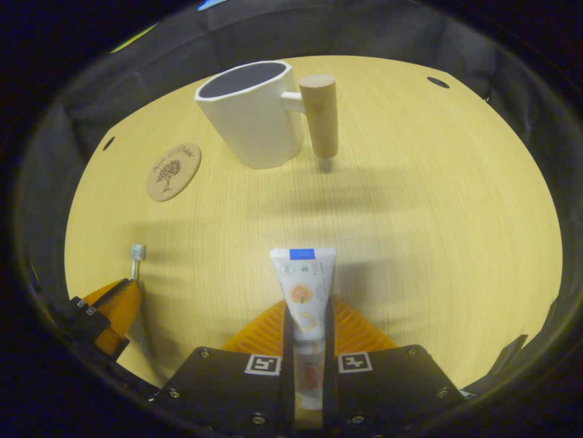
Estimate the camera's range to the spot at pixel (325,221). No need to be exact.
0.17 m
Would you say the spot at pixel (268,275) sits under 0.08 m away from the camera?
No
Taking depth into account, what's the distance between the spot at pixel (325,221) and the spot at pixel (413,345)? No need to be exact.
0.13 m
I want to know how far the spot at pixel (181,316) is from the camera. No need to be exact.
0.16 m
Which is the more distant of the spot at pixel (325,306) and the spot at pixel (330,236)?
The spot at pixel (330,236)
